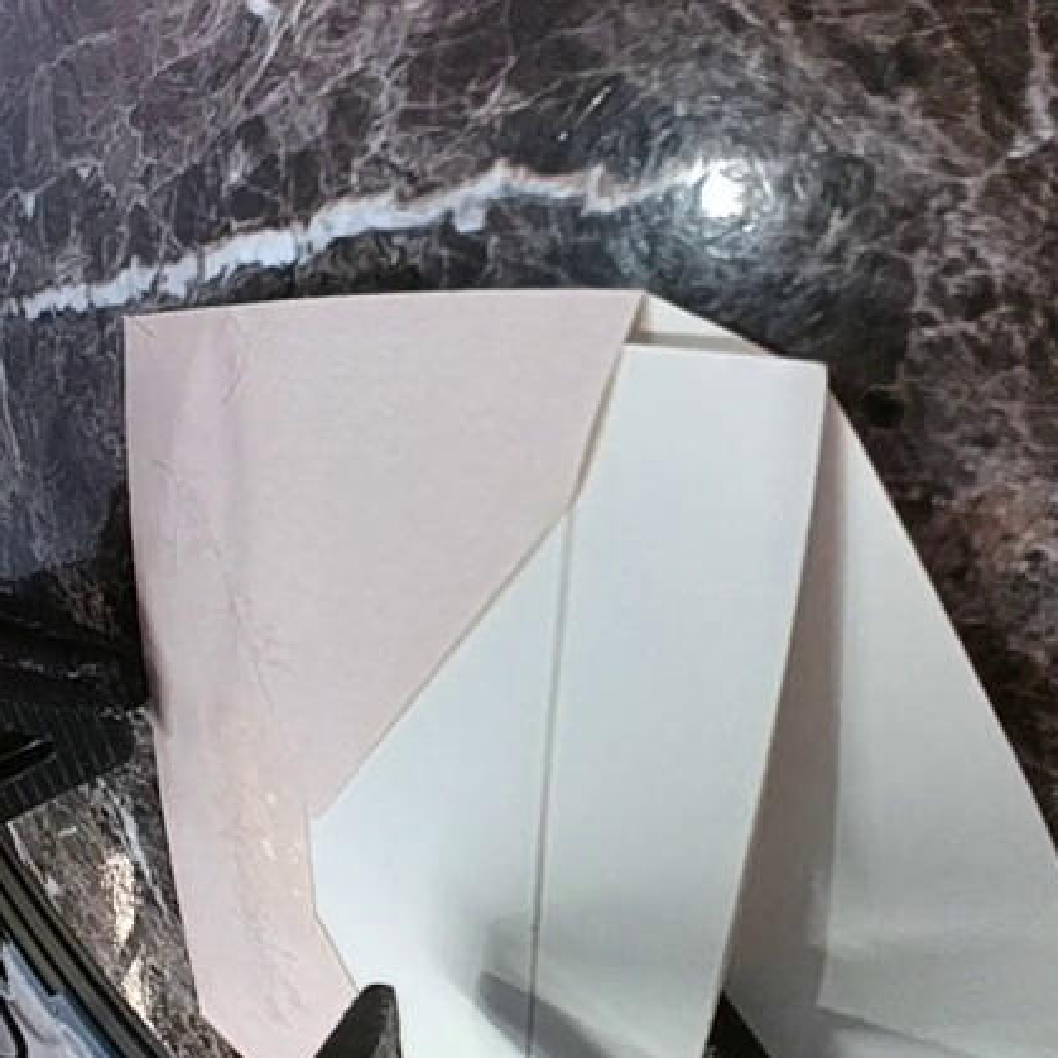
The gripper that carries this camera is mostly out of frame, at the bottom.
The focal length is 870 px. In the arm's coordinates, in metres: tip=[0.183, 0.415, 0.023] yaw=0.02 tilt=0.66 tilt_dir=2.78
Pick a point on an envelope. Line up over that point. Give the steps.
Envelope: pixel (513, 695)
Where the gripper would land: (568, 997)
Offset right in the picture ≈ -0.008 m
Offset up in the picture ≈ 0.038 m
Picture right, in the arm's axes = (cos(yaw), sin(yaw)) = (cos(0.02), sin(0.02)) = (1.000, 0.020)
Picture up, in the arm's axes = (-sin(yaw), cos(yaw)) = (-0.020, 1.000)
Move = offset right × picture right + offset up × picture up = -0.008 × (1.000, 0.020) + 0.038 × (-0.020, 1.000) = (-0.009, 0.038) m
Target = tip + move = (0.183, 0.415) + (-0.009, 0.038) = (0.174, 0.453) m
Distance to move = √((-0.009)² + 0.038²) = 0.039 m
Lined up already (within 0.02 m)? 0.039 ≥ 0.02, so no
